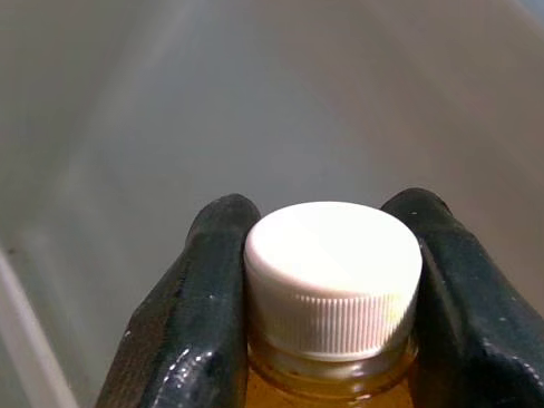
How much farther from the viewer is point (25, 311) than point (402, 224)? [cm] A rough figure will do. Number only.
11

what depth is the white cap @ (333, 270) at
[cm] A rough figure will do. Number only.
6

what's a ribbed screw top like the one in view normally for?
sealing a bottle

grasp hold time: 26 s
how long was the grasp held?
26 s

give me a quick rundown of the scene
Two dark gripper fingers are on either side of an amber bottle with a white ribbed cap. Behind it is a plain, blurry greyish surface, with a pale edge at the lower left.

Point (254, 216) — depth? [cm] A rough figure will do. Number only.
8

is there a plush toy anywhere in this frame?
No, there's no plush toy in view.

